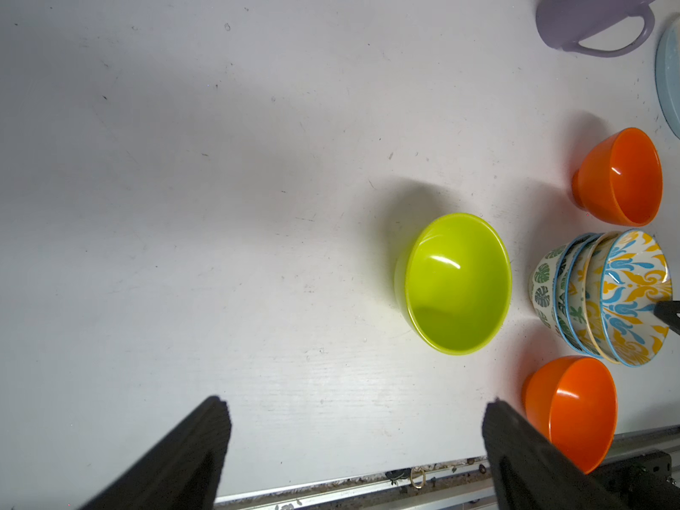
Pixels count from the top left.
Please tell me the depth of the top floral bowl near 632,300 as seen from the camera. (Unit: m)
0.283
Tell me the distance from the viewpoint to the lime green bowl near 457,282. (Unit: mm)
277
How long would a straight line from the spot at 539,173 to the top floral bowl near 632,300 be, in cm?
16.5
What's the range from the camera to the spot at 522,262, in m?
0.331
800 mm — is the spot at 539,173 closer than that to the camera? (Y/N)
Y
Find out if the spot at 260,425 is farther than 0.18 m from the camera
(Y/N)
Y
